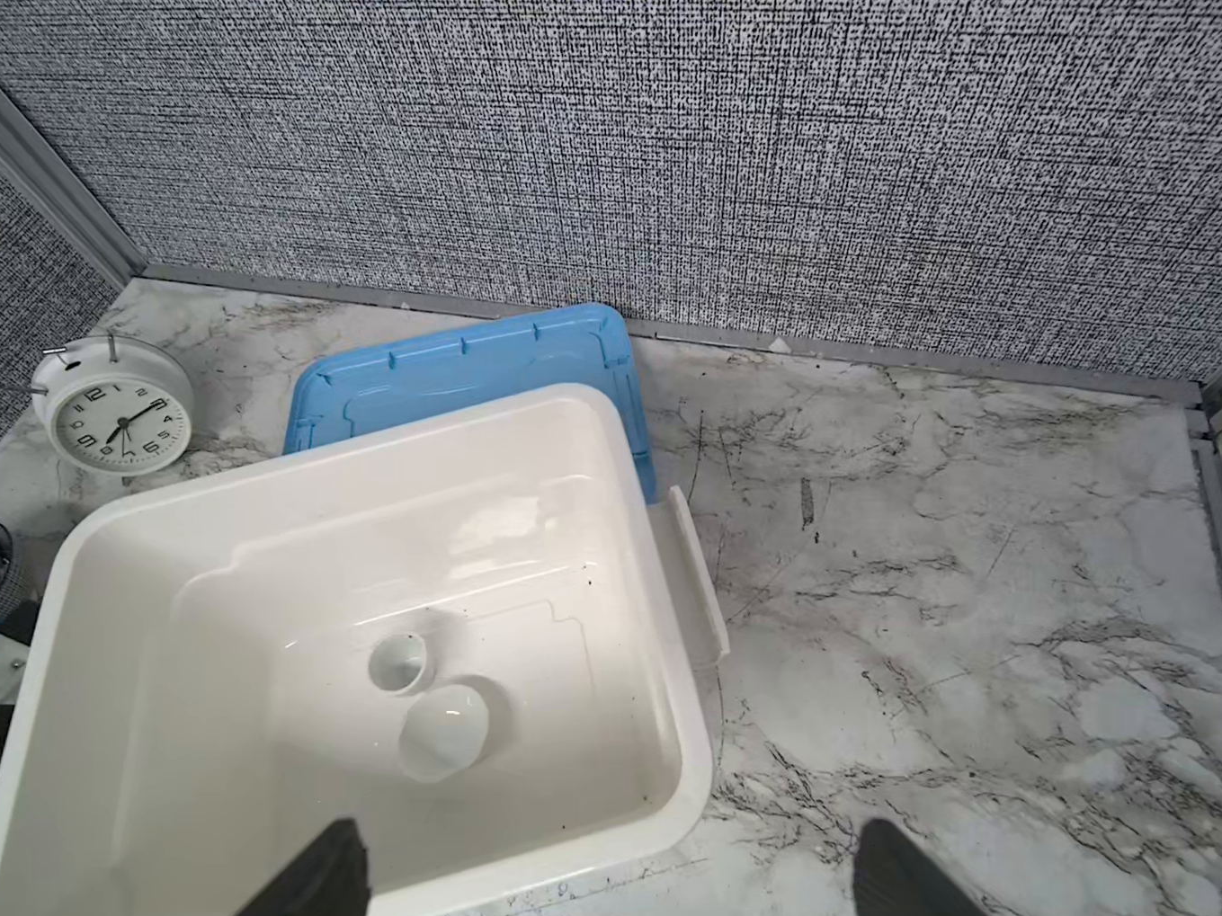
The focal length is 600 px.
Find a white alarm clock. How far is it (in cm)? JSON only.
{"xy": [112, 394], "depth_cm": 52.2}
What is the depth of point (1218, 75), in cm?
37.2
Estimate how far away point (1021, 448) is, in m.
0.499
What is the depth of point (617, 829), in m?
0.248
